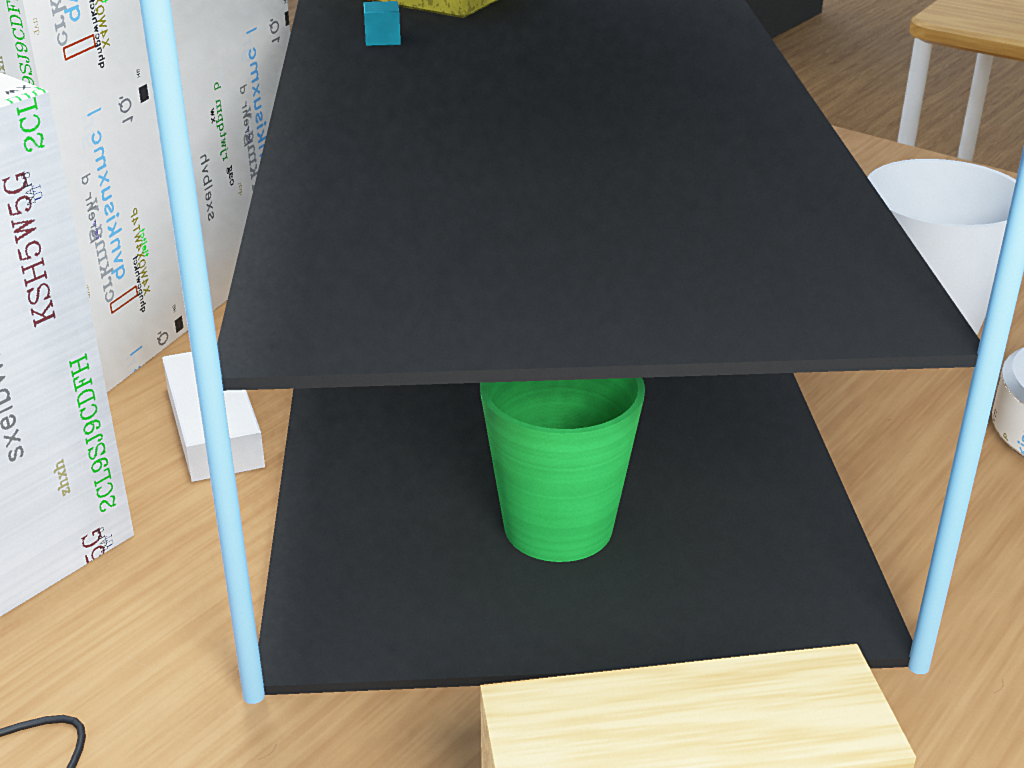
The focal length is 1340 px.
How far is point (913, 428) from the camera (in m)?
0.688
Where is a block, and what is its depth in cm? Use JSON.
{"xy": [382, 23], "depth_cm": 72.8}
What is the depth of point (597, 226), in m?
0.547
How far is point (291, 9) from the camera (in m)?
3.613
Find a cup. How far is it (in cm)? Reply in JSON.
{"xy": [561, 466], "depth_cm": 55.3}
